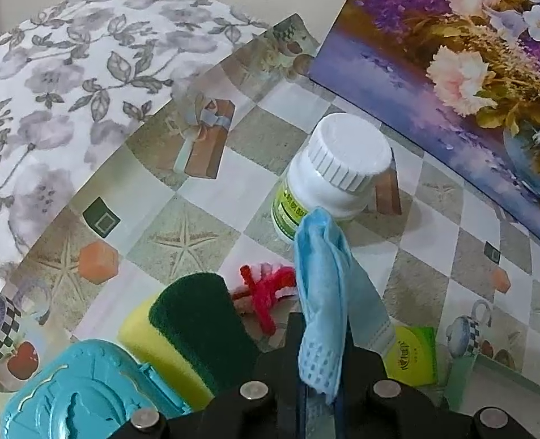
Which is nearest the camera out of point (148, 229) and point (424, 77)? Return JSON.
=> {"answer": "point (148, 229)"}
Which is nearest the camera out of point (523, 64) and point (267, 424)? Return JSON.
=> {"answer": "point (267, 424)"}
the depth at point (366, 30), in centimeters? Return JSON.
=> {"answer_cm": 32.1}
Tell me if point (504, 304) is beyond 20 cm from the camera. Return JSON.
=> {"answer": true}
